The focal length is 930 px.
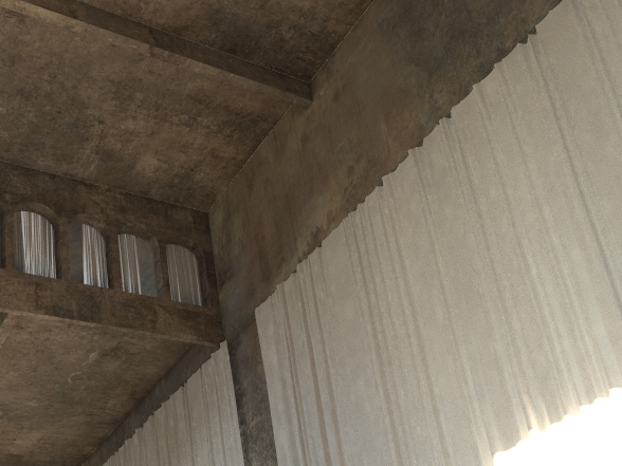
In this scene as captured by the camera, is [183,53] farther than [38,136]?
No

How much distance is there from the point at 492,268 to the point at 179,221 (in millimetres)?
7751

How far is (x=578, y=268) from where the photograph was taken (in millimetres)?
9375

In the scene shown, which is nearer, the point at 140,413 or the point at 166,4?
the point at 166,4

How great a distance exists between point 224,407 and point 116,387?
3527 mm

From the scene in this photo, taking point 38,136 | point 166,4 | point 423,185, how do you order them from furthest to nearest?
point 38,136 > point 166,4 > point 423,185

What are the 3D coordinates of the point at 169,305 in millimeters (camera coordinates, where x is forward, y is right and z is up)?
(15549, -2356, -1206)

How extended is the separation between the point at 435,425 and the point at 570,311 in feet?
7.20

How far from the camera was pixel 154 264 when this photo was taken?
637 inches

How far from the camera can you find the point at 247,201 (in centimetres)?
1608

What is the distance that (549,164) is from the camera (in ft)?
33.0

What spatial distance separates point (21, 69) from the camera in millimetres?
13961

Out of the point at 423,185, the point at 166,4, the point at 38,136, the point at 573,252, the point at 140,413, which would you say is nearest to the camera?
the point at 573,252

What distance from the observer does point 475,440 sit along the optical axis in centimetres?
995

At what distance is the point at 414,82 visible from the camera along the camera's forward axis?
12.7 meters

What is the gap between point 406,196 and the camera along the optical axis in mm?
12065

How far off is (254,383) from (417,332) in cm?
419

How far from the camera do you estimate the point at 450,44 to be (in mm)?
12272

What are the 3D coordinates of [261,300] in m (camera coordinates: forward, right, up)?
(14.96, -0.79, -1.08)

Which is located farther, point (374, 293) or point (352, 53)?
point (352, 53)

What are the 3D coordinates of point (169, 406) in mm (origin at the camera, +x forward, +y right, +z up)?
(16687, -2580, -3125)

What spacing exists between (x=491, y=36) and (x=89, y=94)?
6178 millimetres

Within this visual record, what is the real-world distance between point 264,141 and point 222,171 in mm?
1016
